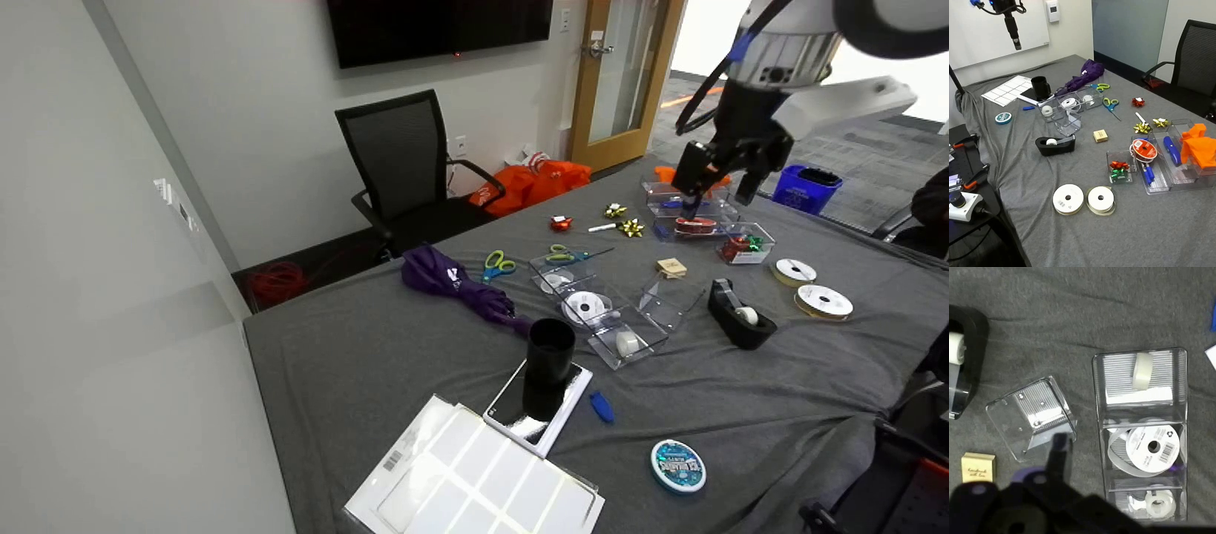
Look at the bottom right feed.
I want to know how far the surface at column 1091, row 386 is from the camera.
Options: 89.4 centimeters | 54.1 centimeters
54.1 centimeters
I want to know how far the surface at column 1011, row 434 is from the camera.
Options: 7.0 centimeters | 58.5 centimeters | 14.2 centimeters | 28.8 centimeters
58.5 centimeters
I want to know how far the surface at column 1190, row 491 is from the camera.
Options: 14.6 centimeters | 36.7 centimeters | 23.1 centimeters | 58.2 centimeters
58.2 centimeters
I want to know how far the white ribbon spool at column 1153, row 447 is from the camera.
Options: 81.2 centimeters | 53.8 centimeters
53.8 centimeters
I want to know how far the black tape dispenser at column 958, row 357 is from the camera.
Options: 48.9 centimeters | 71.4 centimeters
48.9 centimeters
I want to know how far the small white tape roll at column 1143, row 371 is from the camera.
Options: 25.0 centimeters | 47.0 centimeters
47.0 centimeters
